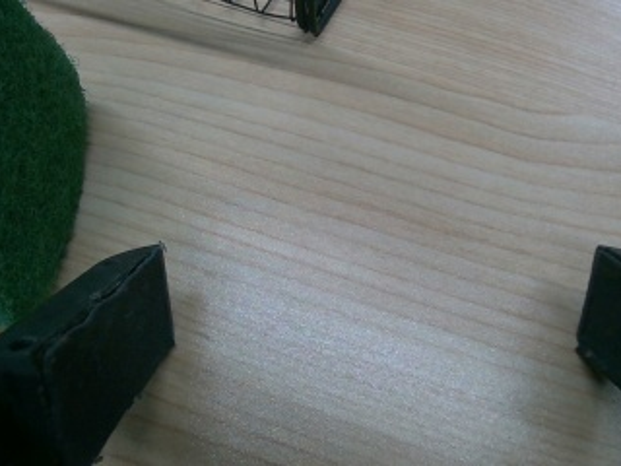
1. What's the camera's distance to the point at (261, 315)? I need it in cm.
About 10.0 centimetres
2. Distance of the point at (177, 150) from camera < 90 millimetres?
No
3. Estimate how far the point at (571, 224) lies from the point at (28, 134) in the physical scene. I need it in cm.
About 13.1 centimetres
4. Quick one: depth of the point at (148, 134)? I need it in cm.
About 12.5 centimetres
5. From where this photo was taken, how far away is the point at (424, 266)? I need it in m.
About 0.102 metres
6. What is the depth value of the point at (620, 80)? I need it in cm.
About 12.5 centimetres
